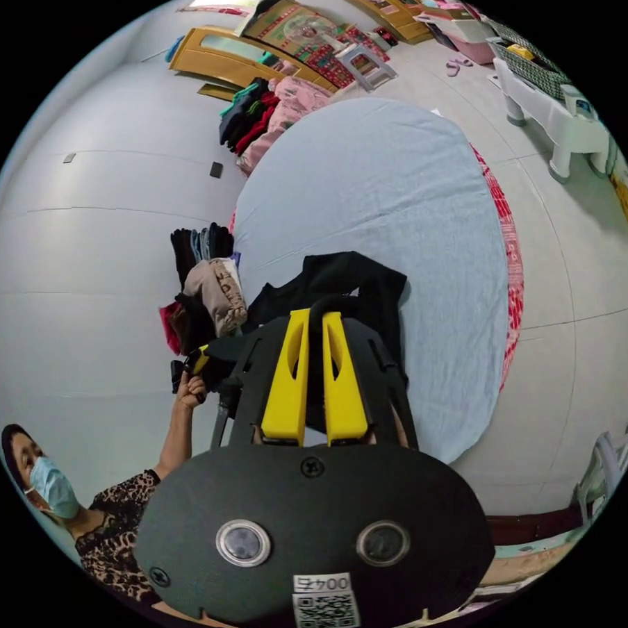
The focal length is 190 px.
depth of the point at [378, 176]
A rough figure will do. Answer in a sentence. -> In this image, the depth of the point at [378, 176] is roughly 13 inches.
Is it the case that the point at [151, 387] is closer to the camera than the point at [259, 271]? True or false? -> False.
I'd like the distance from the camera to the point at [438, 169]. A rough figure will do. Answer in a sentence. -> The point at [438, 169] sits 9 inches from the camera.
From the camera, how far is the point at [454, 325]? A rough figure will do. Answer in a sentence. -> Relative to the camera, the point at [454, 325] sits at a depth of 9 inches.
Assess if the point at [353, 220] is at a larger distance from the camera than the point at [291, 274]. True or false? -> False.
Distance between the point at [353, 220] and the point at [454, 325] please
A rough figure will do. Answer in a sentence. -> Measured point to point, the point at [353, 220] and the point at [454, 325] are 11 inches apart.
